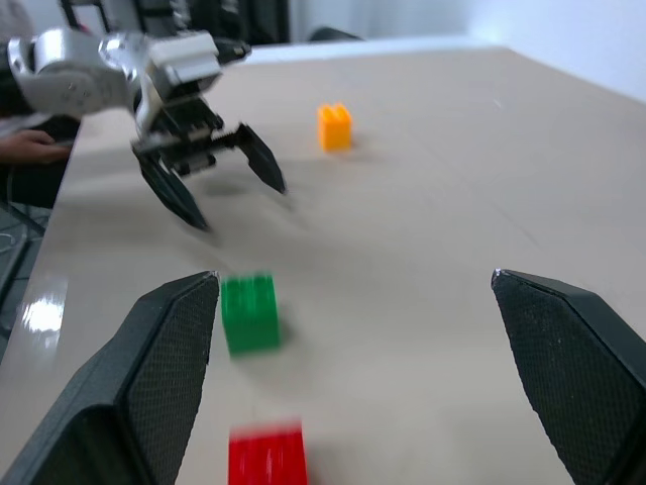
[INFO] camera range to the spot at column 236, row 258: 29.5 centimetres
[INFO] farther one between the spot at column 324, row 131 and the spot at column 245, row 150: the spot at column 324, row 131
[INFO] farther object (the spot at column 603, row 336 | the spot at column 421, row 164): the spot at column 421, row 164
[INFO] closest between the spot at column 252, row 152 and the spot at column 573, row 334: the spot at column 573, row 334
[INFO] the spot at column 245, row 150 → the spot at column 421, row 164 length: 18.1 centimetres
